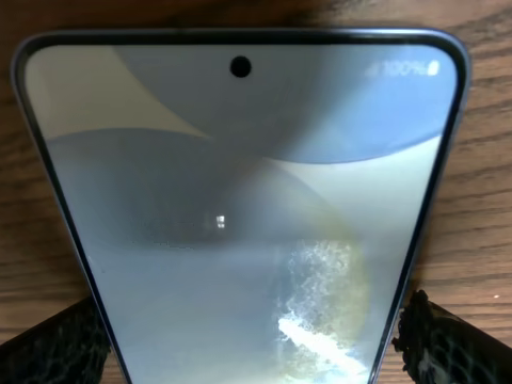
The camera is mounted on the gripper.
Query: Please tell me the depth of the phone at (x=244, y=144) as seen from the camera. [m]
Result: 0.066 m
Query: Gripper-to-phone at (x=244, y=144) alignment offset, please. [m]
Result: left by 0.003 m and up by 0.051 m
